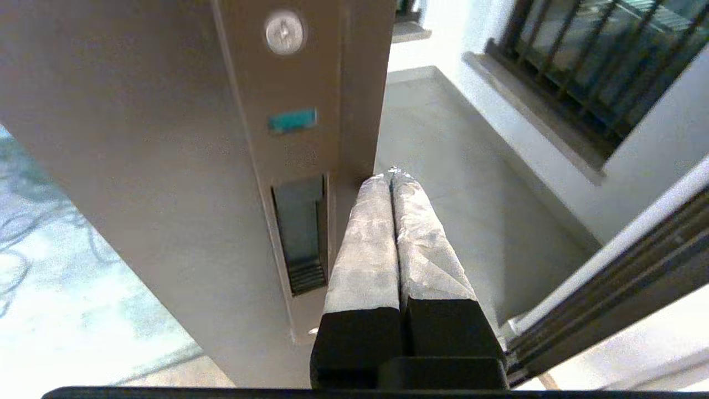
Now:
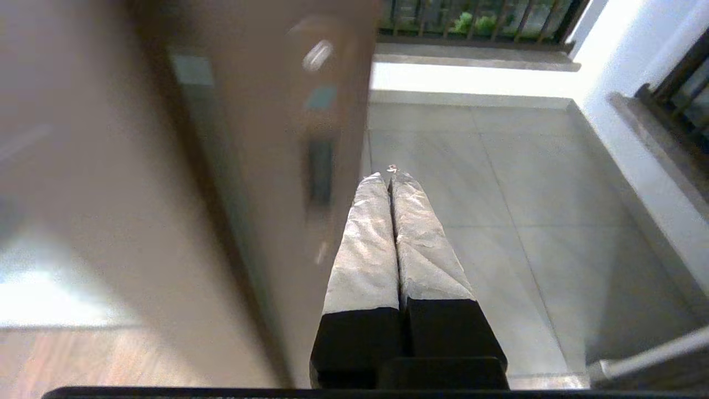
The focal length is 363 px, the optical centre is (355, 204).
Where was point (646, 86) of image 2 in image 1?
[491, 41]
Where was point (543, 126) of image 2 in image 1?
[413, 98]
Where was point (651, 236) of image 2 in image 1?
[530, 181]
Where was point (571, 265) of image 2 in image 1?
[467, 230]
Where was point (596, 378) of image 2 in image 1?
[510, 338]
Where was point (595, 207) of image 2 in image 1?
[476, 167]
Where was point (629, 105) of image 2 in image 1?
[481, 61]
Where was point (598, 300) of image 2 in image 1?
[498, 257]
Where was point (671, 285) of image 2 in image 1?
[555, 222]
